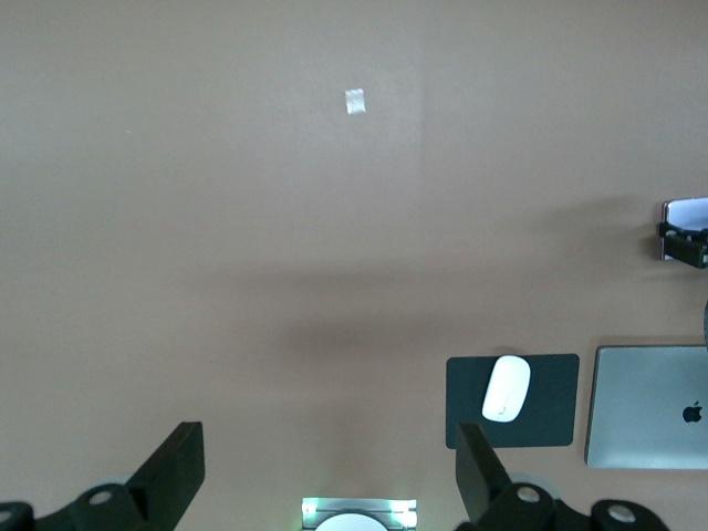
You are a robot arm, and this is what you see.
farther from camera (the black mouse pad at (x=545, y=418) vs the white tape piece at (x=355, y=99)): the black mouse pad
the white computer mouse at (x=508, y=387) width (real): 6.0 centimetres
